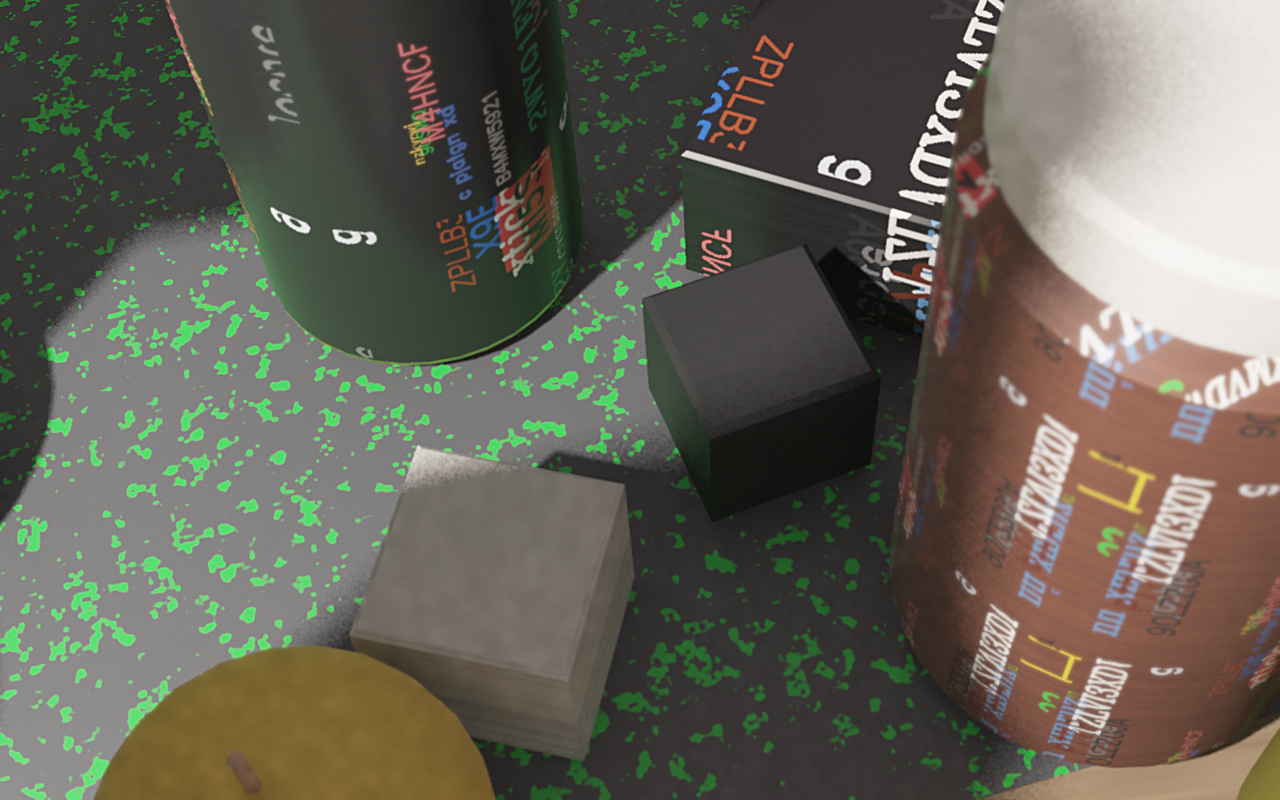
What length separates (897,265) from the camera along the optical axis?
33.1cm

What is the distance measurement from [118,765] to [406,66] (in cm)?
11.5

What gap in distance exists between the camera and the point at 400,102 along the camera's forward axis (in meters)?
0.283

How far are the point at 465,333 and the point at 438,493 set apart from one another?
0.182ft

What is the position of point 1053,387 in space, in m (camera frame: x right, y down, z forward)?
(0.051, -0.002, 0.214)

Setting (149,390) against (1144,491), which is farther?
(149,390)

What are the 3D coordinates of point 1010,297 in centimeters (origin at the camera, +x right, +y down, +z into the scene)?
(4.5, -1.2, 21.1)

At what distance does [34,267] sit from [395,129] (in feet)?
0.393

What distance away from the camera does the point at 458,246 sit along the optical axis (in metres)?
0.318

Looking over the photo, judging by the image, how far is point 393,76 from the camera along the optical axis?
278 millimetres

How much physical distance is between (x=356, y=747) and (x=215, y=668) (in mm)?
30

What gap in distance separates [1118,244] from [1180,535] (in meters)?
0.051

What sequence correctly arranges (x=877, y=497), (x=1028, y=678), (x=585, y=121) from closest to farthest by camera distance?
(x=1028, y=678) < (x=877, y=497) < (x=585, y=121)

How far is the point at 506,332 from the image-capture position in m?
0.346

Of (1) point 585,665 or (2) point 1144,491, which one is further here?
(1) point 585,665

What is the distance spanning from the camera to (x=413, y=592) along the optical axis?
28.2 cm

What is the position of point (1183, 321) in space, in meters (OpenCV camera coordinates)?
(0.061, -0.009, 0.195)

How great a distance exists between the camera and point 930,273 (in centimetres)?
32.9

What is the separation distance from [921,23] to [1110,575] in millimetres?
144

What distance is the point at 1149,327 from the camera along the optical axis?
20.1 centimetres

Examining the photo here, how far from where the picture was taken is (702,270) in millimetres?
357

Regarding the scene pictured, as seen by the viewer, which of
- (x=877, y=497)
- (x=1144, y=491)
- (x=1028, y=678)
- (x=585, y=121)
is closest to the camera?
(x=1144, y=491)

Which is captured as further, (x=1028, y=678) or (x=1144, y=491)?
(x=1028, y=678)
